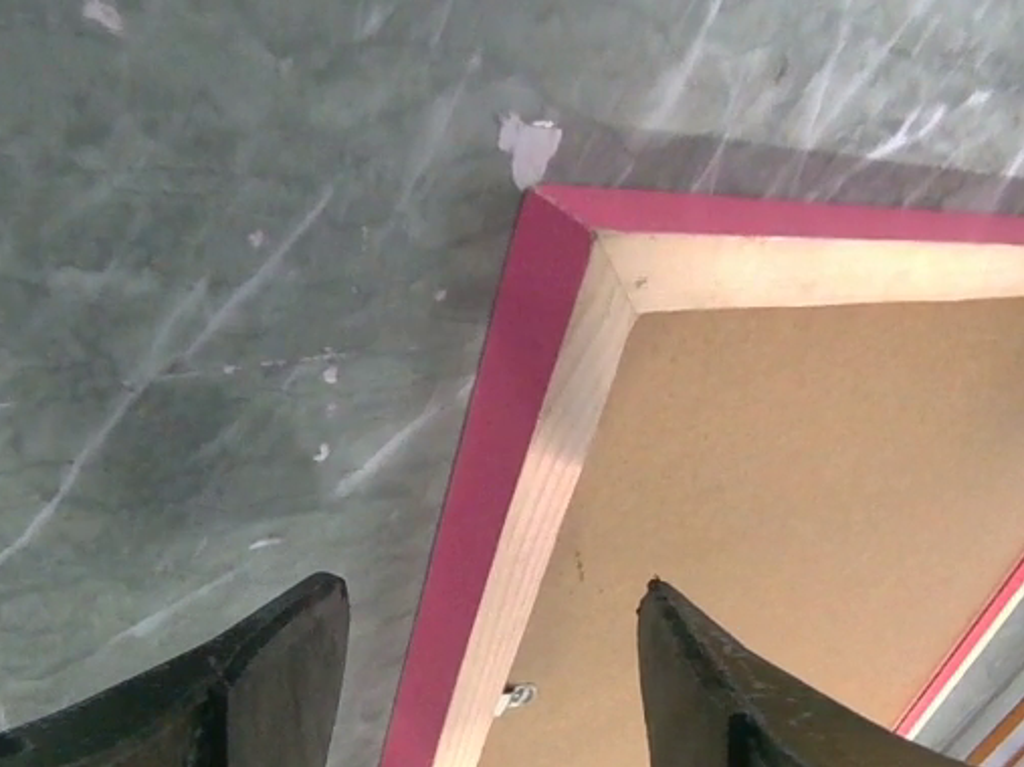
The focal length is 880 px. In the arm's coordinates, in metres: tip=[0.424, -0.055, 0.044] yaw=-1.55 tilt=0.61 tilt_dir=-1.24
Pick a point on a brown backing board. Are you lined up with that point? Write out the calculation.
Brown backing board: pixel (839, 445)
Spot straight below the gripper: (401, 488)
Error right in the image ≈ 0.120 m
Error up in the image ≈ -0.031 m (measured in the arm's xy plane; from this camera angle, the point appears above the landing spot)
Image right, in the arm's axes = (cos(yaw), sin(yaw)) = (cos(-1.55), sin(-1.55)) = (0.021, -1.000)
Image up, in the arm's axes = (-sin(yaw), cos(yaw)) = (1.000, 0.021)
Move = error right × image right + error up × image up = 0.120 × (0.021, -1.000) + (-0.031) × (1.000, 0.021) = (-0.028, -0.121) m
Target = tip + move = (0.424, -0.055) + (-0.028, -0.121) = (0.396, -0.176) m
Distance to move = √((-0.028)² + (-0.121)²) = 0.124 m
Lined up (within 0.02 m)? 0.124 ≥ 0.02, so no
